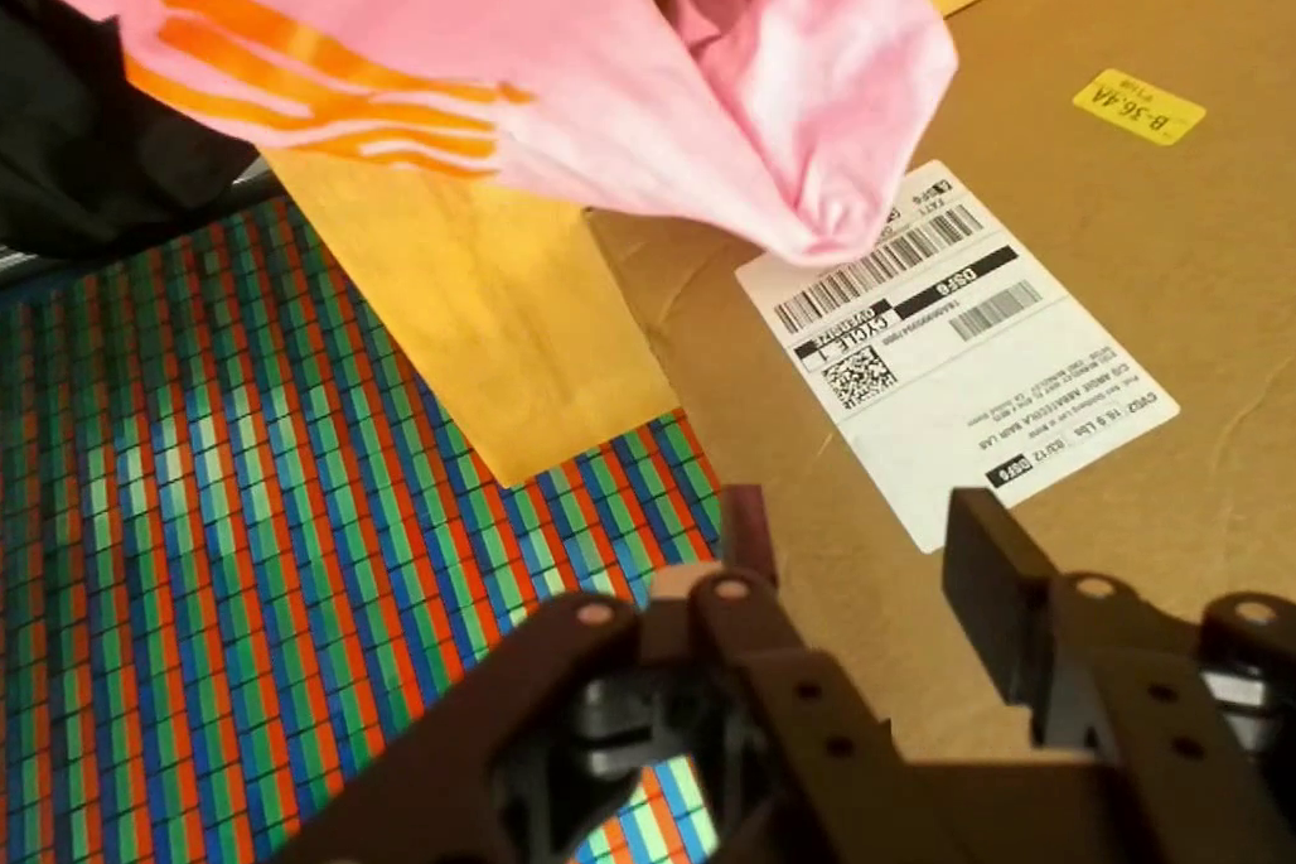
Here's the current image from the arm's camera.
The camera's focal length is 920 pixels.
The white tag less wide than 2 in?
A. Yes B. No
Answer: B.
